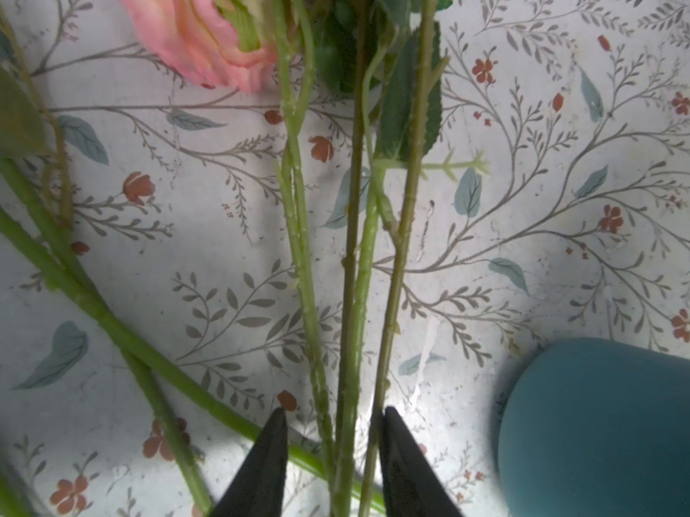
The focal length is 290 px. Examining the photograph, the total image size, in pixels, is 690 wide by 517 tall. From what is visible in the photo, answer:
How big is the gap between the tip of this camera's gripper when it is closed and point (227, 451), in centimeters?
5.4

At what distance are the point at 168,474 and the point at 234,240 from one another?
90 mm

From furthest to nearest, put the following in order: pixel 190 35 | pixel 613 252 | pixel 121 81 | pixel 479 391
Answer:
pixel 613 252 → pixel 479 391 → pixel 121 81 → pixel 190 35

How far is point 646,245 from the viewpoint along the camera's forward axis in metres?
0.175

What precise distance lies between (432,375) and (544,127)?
0.451ft

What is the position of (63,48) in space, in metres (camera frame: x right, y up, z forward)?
(-0.111, 0.077, 0.109)

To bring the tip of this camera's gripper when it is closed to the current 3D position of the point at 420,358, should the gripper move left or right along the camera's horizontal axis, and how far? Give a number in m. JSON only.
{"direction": "right", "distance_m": 0.040}

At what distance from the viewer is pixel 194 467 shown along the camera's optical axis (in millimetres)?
111

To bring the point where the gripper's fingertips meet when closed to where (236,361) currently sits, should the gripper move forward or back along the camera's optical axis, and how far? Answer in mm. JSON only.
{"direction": "forward", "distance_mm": 25}

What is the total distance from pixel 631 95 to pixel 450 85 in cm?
11.8

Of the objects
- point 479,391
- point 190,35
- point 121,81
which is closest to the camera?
point 190,35

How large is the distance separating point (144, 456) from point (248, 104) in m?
0.140

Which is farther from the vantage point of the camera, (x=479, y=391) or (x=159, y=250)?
(x=479, y=391)

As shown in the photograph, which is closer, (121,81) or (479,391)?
(121,81)

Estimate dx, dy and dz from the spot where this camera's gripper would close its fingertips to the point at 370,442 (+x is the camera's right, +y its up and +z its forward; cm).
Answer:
(1.4, -1.4, 1.6)

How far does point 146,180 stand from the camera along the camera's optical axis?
0.373 feet

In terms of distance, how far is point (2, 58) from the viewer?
0.104 meters

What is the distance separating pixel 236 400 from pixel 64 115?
0.410 ft

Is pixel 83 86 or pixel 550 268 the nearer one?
pixel 83 86

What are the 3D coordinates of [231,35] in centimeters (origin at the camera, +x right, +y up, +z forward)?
(-3.8, 6.9, 9.5)

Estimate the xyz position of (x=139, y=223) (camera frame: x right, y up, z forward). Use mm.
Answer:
(-82, 13, 112)

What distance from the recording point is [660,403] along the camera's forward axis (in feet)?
0.319

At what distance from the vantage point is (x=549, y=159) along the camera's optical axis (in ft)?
0.529

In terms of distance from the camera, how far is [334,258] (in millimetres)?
131

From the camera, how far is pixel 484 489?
0.468 feet

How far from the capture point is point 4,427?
9.9 centimetres
